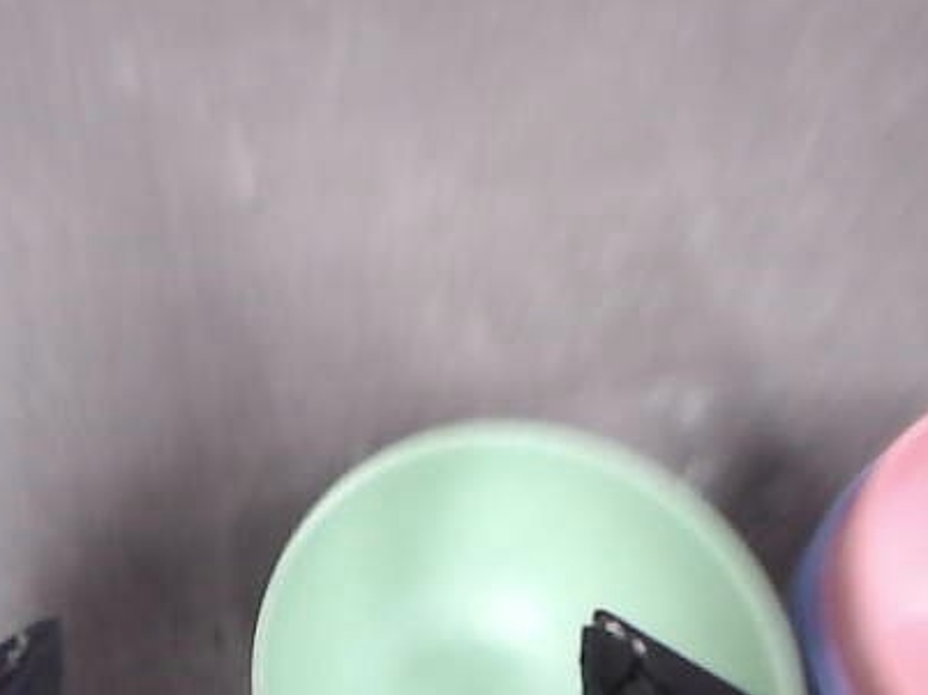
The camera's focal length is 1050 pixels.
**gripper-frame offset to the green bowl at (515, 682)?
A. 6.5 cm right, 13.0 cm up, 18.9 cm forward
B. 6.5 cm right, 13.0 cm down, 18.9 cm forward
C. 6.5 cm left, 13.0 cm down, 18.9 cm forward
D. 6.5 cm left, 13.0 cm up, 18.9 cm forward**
B

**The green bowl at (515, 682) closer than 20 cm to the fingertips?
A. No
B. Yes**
A

